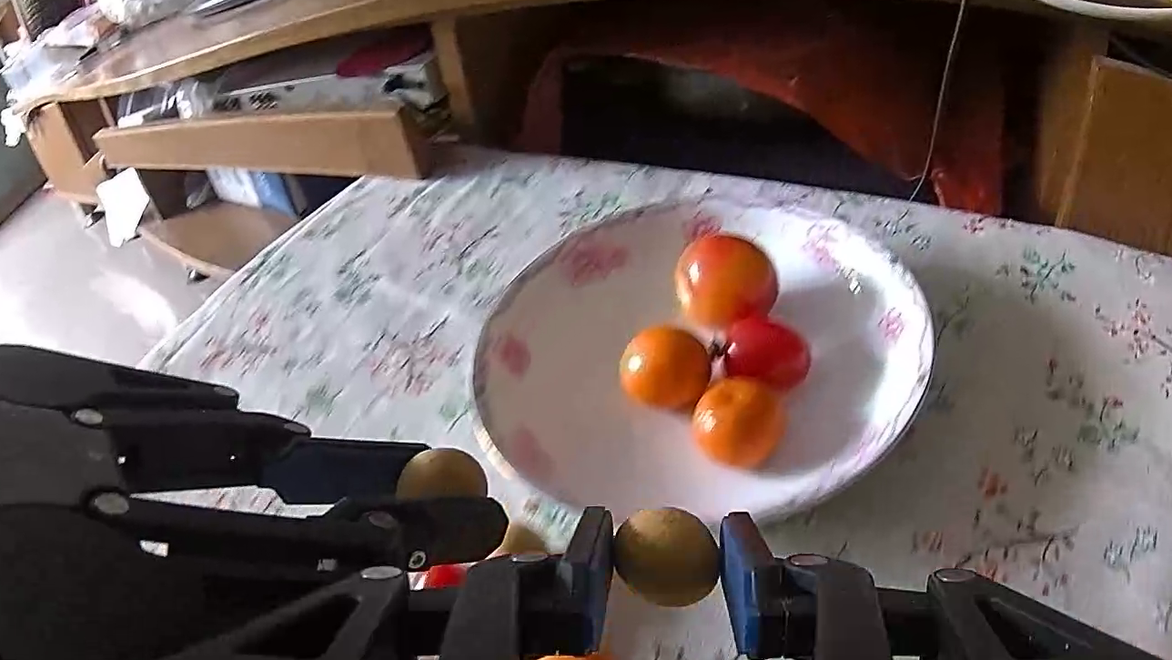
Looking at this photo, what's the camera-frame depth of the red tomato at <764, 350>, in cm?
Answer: 25.0cm
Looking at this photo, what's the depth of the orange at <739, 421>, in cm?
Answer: 22.8cm
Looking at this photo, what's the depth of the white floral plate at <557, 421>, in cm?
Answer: 26.5cm
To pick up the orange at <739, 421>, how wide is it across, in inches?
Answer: 1.2in
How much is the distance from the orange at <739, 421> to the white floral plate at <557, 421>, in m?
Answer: 0.077m
